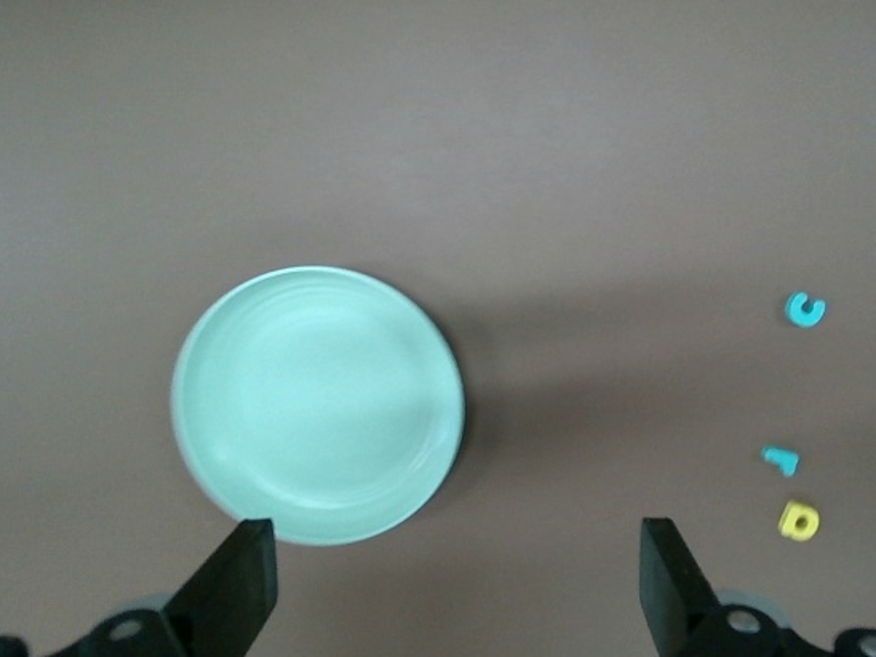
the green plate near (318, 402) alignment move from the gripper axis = 119 mm to the left, 37 mm down.
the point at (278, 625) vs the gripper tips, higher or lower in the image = Lower.
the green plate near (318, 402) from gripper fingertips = 303 mm.
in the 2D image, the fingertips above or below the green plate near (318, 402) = Below.
